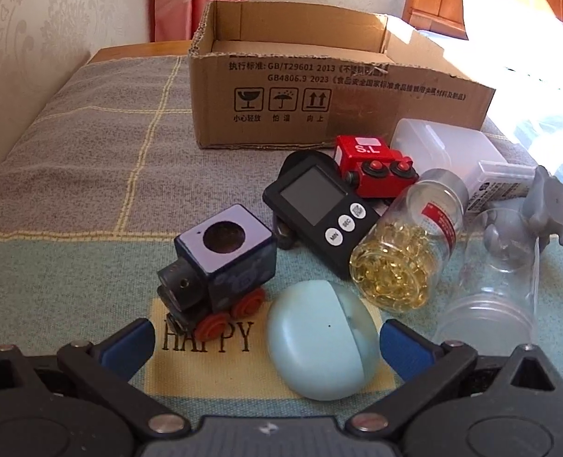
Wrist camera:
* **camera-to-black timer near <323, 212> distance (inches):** 7.9
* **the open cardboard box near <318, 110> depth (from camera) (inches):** 9.6
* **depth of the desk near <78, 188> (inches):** 8.5
